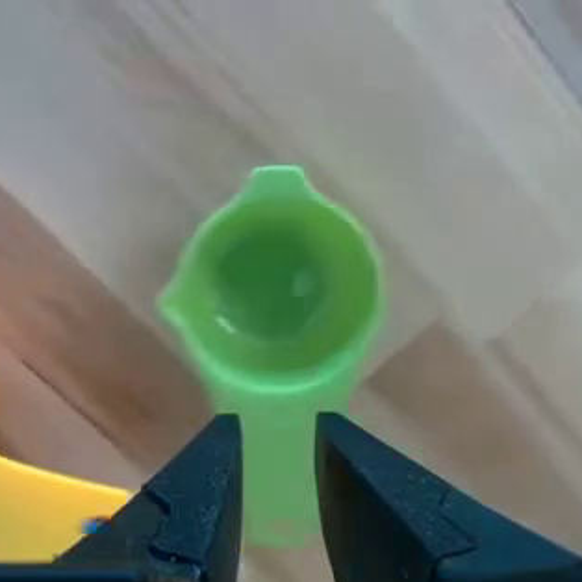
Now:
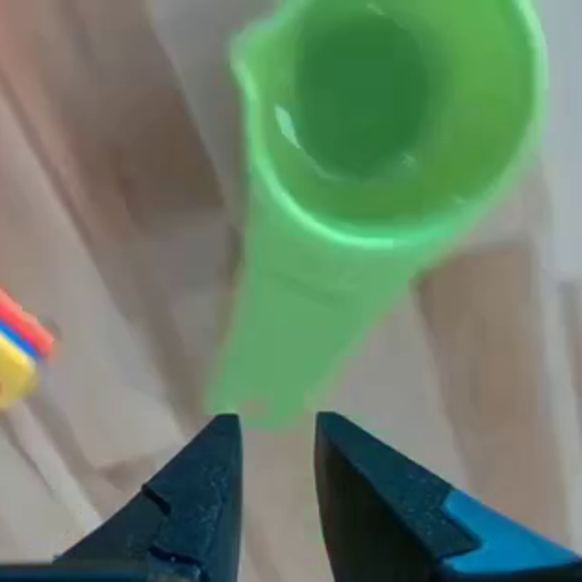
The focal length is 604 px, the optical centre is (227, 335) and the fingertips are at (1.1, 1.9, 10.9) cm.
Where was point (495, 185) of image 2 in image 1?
[376, 312]
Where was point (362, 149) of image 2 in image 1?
[287, 316]
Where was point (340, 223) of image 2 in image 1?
[286, 377]
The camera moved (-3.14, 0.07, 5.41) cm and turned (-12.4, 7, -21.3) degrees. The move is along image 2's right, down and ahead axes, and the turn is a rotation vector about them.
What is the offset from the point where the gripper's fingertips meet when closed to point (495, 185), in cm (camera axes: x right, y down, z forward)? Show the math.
In image 1: (376, 312)
Lens distortion: small
Corrected for the turn = (376, 312) rotated by (12.4, -7, 21.3) degrees = (326, 226)
Parallax in x = 326 - 495 = -169 px
Pixels from centre = 326 - 227 = 99 px
Depth = (focal length * move right - pixels from centre * move ahead) / parallax = (604 * (-3.14) - 99 * 5.41) / (-169) = (-1896.56 - 535.59) / (-169) = -2432.15 / (-169) = 14.4 cm
Right of the camera = (x - centre x) * depth / focal length = (495 - 227) * 14.4 / 604 = 6.4 cm
Down from the camera = (y - centre y) * depth / focal length = (185 - 335) * 14.4 / 604 = -3.6 cm
From the fingertips = (right, down, depth) - fingertips = (6.4, -3.6, 14.4) - (1.1, 1.9, 10.9) = (5.3, -5.5, 3.5) cm
If I closed now, would that point be between the fingertips? no
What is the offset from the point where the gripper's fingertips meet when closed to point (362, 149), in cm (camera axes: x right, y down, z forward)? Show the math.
In image 1: (287, 316)
Lens distortion: small
Corrected for the turn = (287, 316) rotated by (12.4, -7, 21.3) degrees = (242, 196)
Parallax in x = 242 - 362 = -120 px
Pixels from centre = 242 - 227 = 15 px
Depth = (focal length * move right - pixels from centre * move ahead) / parallax = (604 * (-3.14) - 15 * 5.41) / (-120) = (-1896.56 - 81.15) / (-120) = -1977.71 / (-120) = 16.5 cm
Right of the camera = (x - centre x) * depth / focal length = (362 - 227) * 16.5 / 604 = 3.7 cm
Down from the camera = (y - centre y) * depth / focal length = (149 - 335) * 16.5 / 604 = -5.1 cm
From the fingertips = (right, down, depth) - fingertips = (3.7, -5.1, 16.5) - (1.1, 1.9, 10.9) = (2.6, -7.0, 5.6) cm
If I closed now, would that point be between the fingertips? no
